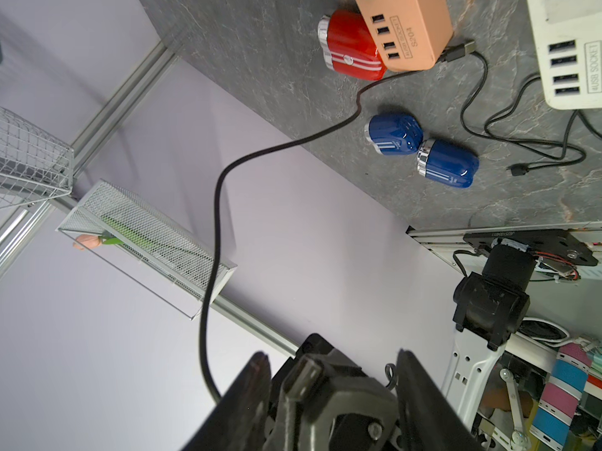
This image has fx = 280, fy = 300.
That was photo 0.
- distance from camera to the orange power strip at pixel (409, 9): 0.179 meters.
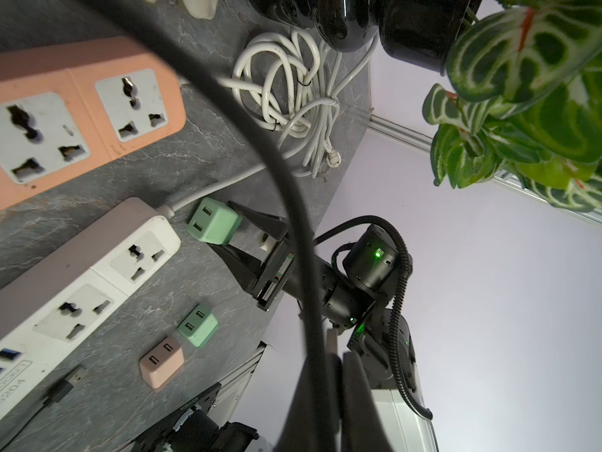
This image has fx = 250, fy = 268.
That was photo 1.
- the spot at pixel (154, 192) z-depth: 0.233 meters.
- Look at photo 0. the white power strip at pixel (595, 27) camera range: 0.123 meters.
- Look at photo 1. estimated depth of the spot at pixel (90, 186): 0.189 meters.
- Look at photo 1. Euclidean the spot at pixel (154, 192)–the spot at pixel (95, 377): 0.187 meters.
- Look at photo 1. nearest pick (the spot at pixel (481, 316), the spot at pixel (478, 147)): The spot at pixel (478, 147).
